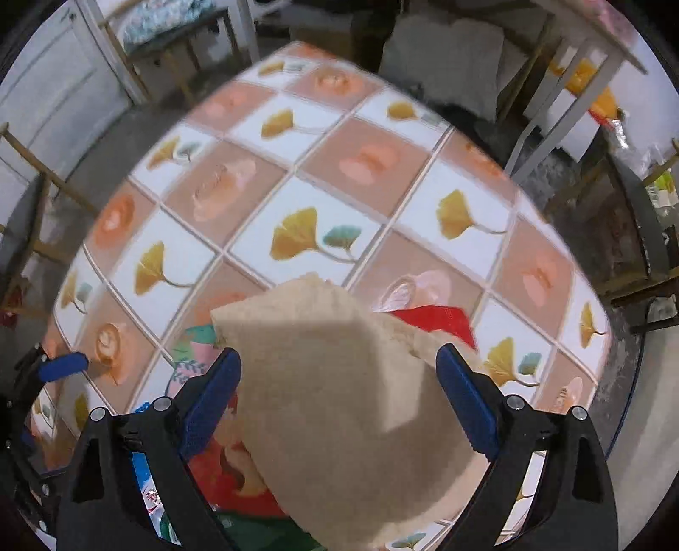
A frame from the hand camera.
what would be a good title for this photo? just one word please tabletop
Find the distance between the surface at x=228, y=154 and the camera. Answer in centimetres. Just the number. 23.7
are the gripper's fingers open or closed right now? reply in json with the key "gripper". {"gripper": "open"}
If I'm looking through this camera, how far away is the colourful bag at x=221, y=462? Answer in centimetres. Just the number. 16.0
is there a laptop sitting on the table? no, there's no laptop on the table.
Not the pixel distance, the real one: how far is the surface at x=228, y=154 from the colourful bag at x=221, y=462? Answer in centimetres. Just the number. 29.4
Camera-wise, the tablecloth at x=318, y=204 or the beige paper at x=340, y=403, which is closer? beige paper
